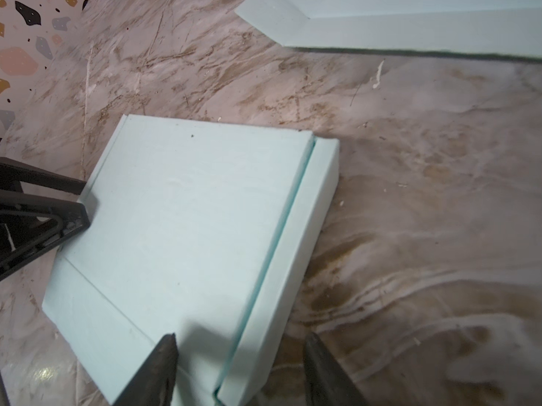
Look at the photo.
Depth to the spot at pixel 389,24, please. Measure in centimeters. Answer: 16.1 centimeters.
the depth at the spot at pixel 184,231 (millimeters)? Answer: 112 millimeters.
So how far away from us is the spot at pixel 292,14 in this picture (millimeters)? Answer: 187 millimeters.
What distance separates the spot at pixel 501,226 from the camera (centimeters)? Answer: 10.9 centimeters.
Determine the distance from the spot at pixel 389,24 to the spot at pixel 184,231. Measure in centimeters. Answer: 16.6 centimeters.
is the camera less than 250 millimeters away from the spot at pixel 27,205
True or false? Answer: True.
